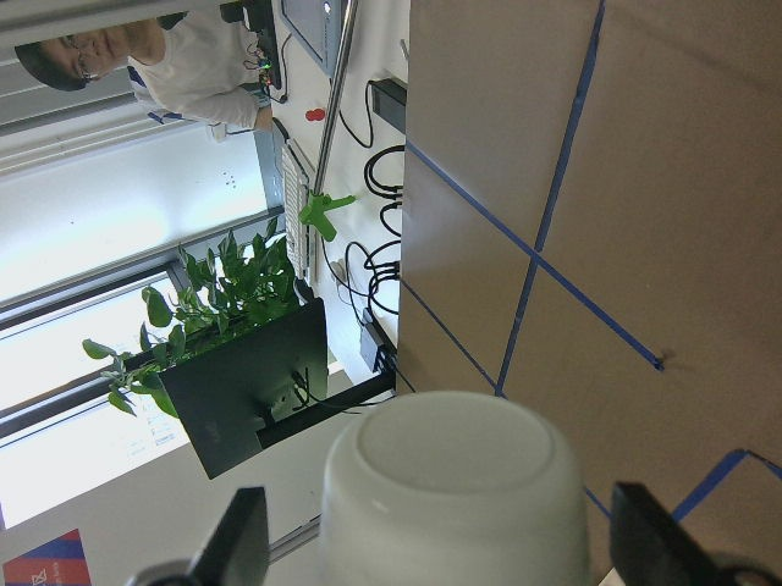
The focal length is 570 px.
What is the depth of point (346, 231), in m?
1.208
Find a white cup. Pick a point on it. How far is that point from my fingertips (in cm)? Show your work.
Where the fingertips would meet: pixel (435, 497), depth: about 16.0 cm
White cup: pixel (452, 488), depth: about 11.3 cm
Ahead = object depth - fingertip depth = 11.3 - 16.0 = -4.7 cm
Right of the fingertips: about 0.0 cm
Down from the fingertips: about -1.9 cm
Straight-line distance = sqrt(ahead^2 + right^2 + down^2) = sqrt((-4.7)^2 + 0.0^2 + (-1.9)^2) = 5.1 cm
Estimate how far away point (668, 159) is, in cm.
39.4
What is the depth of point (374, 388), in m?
1.218
